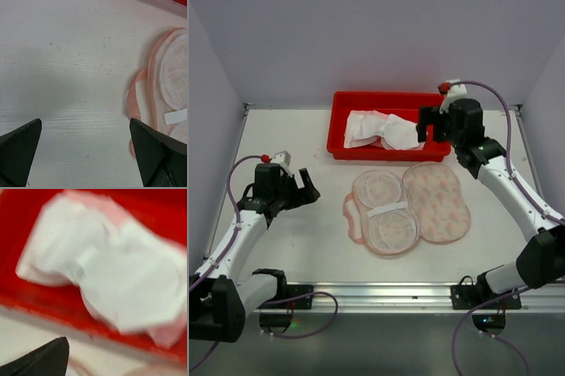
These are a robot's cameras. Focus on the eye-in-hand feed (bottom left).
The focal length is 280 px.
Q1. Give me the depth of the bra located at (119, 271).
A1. around 384 millimetres

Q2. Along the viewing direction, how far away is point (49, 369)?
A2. around 124 millimetres

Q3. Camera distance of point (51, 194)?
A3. around 558 millimetres

